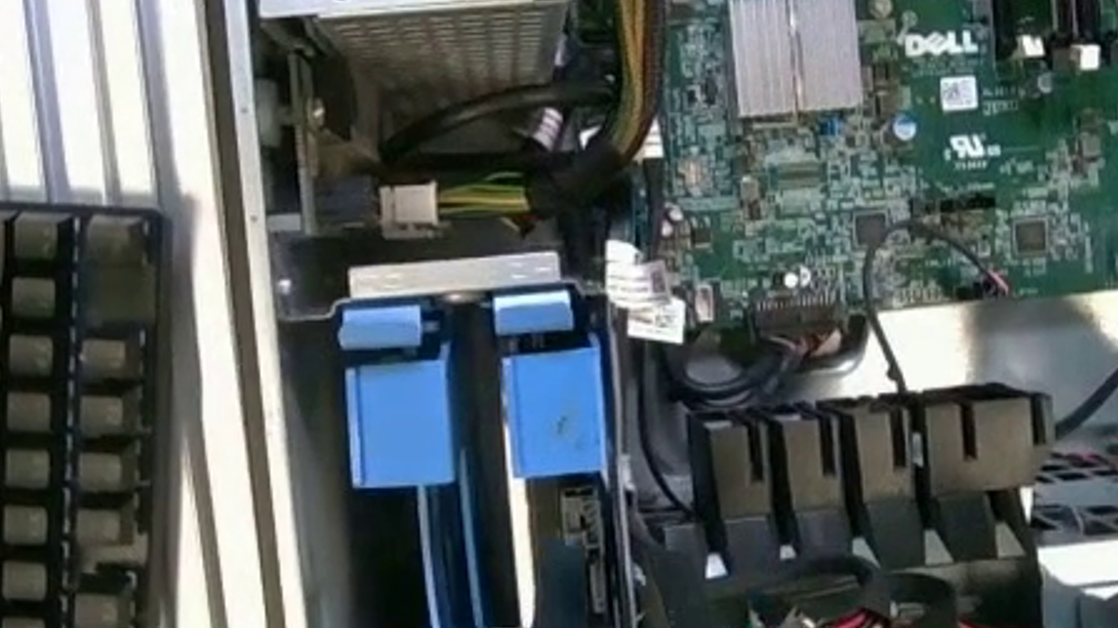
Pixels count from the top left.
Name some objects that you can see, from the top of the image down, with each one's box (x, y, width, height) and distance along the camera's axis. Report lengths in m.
blue plastic drive bracket: [493, 290, 117, 190], 0.211 m
blue plastic drive bracket: [338, 303, 120, 185], 0.210 m

